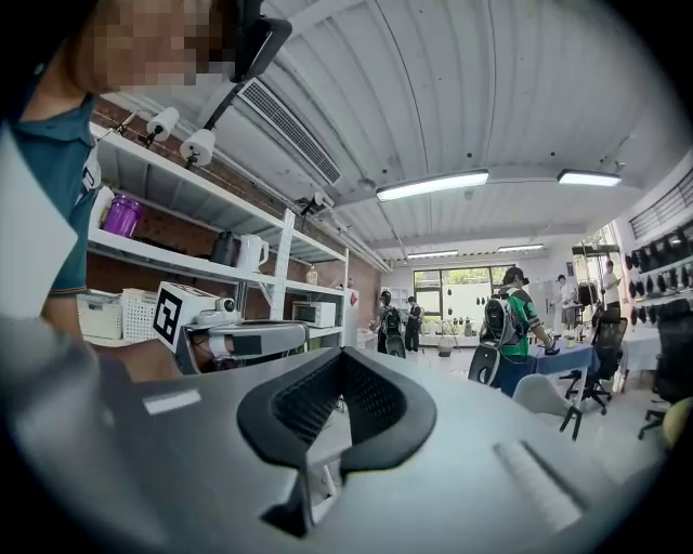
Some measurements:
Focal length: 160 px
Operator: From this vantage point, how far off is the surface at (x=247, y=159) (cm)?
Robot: I'd estimate 130.5 centimetres.
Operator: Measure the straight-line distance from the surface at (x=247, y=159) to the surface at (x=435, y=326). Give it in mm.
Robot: Best guess: 5752 millimetres.
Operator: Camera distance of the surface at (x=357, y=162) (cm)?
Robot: The surface at (x=357, y=162) sits about 172.6 centimetres away.
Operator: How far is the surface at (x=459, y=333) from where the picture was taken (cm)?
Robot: Somewhere near 434.8 centimetres.
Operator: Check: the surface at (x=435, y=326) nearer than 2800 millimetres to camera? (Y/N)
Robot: N
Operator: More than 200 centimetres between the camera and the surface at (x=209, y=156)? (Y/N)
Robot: N
